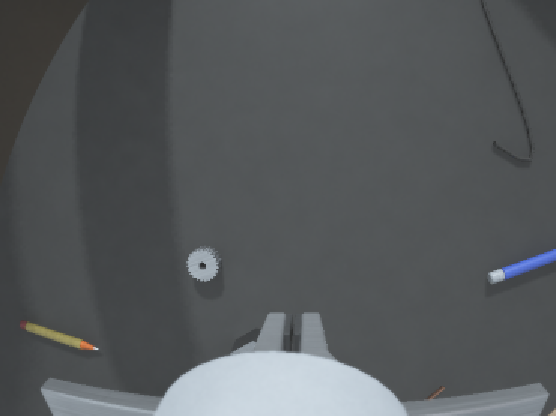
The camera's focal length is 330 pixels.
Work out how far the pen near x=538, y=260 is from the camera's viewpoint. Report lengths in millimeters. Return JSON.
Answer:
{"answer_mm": 210}
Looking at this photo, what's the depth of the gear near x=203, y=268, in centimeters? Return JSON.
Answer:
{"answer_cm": 24}
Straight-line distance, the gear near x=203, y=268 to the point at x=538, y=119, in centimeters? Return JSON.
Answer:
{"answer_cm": 29}
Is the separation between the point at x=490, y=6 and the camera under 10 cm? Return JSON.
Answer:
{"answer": false}
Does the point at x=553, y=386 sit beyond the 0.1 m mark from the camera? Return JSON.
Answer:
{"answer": true}
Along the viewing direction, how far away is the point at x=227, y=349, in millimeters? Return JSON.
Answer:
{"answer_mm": 257}
